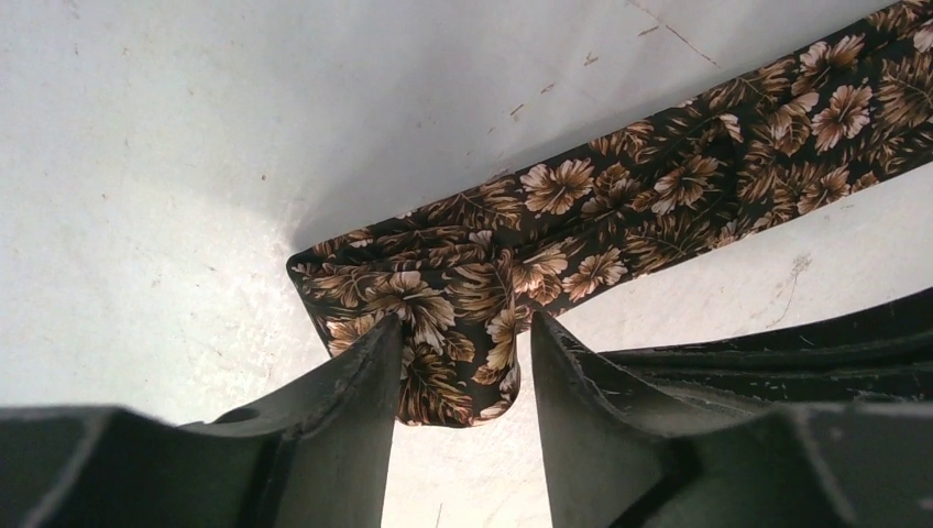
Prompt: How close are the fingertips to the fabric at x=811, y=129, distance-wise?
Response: Estimated at 5.3 in.

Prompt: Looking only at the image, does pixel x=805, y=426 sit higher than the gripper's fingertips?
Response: No.

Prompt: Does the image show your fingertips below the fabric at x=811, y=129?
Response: Yes.

